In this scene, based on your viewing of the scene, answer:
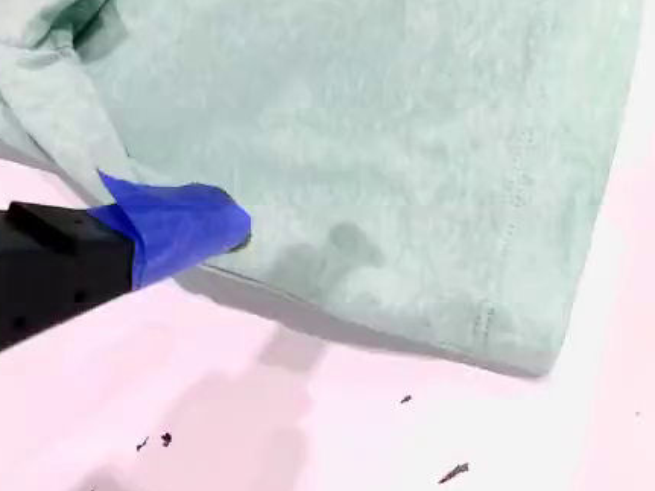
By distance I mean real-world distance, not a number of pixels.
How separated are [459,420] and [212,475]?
0.06 meters

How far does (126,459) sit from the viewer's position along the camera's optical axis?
0.16 m

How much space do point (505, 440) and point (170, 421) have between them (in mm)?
80

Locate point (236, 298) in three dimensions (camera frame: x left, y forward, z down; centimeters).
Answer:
(2.4, 17.0, 1.5)

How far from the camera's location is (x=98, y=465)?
6.48 inches

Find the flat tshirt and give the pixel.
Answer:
(391, 117)

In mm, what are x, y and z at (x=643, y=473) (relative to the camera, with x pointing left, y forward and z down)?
(-62, 135, 50)

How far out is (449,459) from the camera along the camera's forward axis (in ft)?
0.47

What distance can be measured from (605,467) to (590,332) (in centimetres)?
3.0

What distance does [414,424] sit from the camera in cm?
14.8

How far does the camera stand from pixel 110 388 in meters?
0.17

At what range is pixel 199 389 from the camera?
16.4cm

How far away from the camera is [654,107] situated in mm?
158

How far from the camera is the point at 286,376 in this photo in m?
0.16
